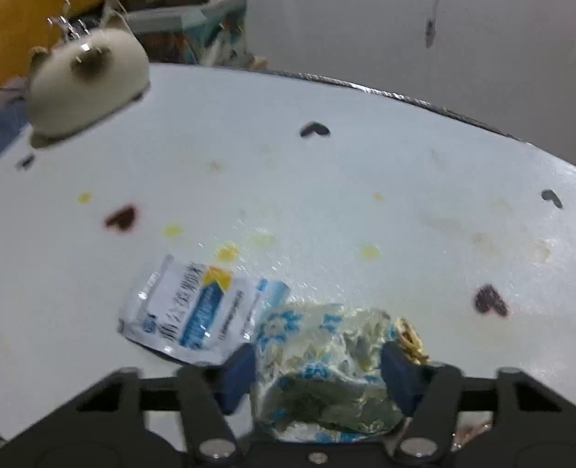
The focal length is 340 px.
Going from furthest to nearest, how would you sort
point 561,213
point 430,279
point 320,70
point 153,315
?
1. point 320,70
2. point 561,213
3. point 430,279
4. point 153,315

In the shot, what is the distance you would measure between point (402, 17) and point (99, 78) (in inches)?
31.72

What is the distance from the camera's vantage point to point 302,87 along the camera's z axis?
40.0cm

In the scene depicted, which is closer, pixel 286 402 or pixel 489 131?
pixel 286 402

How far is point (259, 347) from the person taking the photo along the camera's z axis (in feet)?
0.495

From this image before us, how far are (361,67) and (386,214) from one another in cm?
84.5

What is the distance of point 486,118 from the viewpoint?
0.871m

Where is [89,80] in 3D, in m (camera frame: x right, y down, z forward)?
(-0.238, -0.185, 0.328)

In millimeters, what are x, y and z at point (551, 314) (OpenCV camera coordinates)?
(201, 58, 200)

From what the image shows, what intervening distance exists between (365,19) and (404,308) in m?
0.915

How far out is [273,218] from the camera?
0.858 feet

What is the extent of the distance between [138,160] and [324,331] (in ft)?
0.883

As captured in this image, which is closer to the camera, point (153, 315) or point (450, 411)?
point (450, 411)

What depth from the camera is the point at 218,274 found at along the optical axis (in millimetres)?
219

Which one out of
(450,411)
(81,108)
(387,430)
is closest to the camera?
(450,411)

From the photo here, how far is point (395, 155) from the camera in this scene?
12.32 inches

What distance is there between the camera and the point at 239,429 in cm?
15.9

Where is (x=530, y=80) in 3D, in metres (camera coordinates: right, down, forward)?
(0.668, -0.460, 0.723)

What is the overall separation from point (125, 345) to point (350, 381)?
0.148 m

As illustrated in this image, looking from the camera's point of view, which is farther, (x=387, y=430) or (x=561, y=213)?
(x=561, y=213)

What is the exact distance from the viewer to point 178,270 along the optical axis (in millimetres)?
222

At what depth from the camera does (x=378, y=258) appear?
23.6 cm

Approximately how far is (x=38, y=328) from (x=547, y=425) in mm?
290
